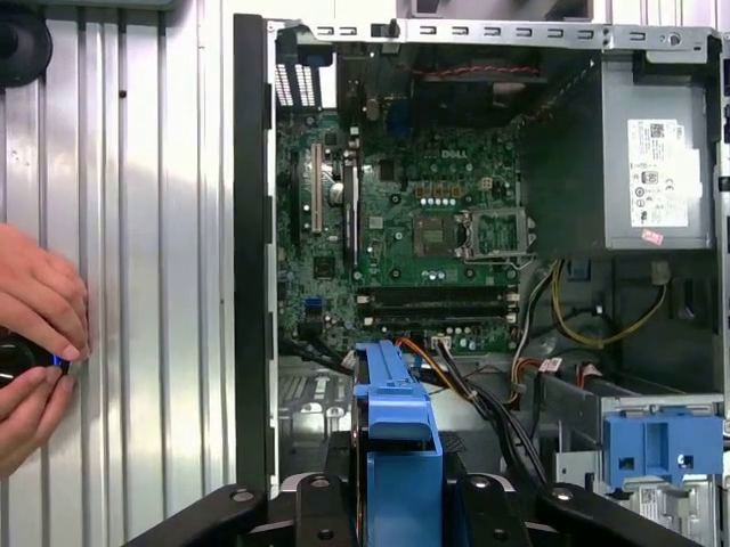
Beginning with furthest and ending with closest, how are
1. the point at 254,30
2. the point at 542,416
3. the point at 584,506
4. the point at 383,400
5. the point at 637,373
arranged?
the point at 637,373, the point at 542,416, the point at 254,30, the point at 383,400, the point at 584,506

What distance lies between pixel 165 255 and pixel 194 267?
0.103ft

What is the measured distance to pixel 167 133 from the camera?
464 mm

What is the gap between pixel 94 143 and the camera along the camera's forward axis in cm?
45.9

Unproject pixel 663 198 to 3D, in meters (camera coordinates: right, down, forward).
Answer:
(0.217, -0.058, 0.323)

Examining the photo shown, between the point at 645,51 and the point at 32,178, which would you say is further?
the point at 32,178

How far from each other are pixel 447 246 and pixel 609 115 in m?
0.18

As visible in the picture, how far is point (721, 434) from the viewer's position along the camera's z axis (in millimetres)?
311

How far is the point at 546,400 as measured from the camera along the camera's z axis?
39.5 cm

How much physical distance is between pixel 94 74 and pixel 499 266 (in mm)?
459

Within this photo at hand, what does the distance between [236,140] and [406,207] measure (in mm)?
207

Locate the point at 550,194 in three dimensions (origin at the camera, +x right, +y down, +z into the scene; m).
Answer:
(0.168, -0.076, 0.403)

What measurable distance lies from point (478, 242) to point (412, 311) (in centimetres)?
9.8

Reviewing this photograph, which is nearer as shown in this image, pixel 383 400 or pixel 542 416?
pixel 383 400

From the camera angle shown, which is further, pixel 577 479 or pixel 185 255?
pixel 185 255

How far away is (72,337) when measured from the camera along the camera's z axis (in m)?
0.42

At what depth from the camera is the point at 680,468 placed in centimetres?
30.8

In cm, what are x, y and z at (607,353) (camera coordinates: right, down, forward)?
(24.1, 7.4, 44.3)

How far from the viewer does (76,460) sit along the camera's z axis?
0.45 m

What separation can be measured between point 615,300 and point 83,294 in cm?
54.3

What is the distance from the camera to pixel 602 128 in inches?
12.75

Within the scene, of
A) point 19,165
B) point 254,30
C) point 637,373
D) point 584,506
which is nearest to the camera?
point 584,506

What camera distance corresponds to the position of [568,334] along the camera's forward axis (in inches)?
16.94
